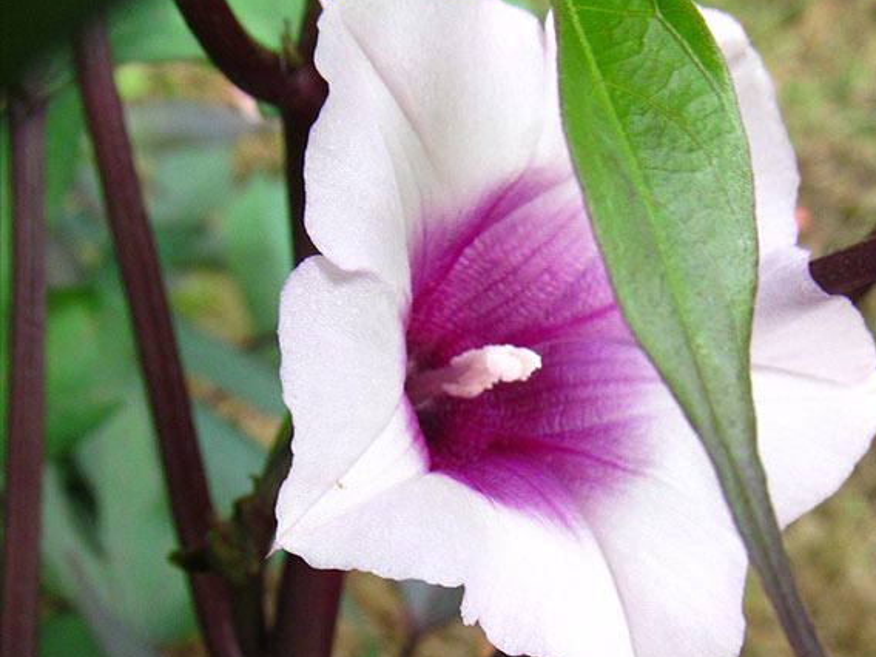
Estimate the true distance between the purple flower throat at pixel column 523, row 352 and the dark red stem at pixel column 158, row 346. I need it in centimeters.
around 4 centimeters

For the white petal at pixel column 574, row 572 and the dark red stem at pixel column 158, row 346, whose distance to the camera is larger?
the dark red stem

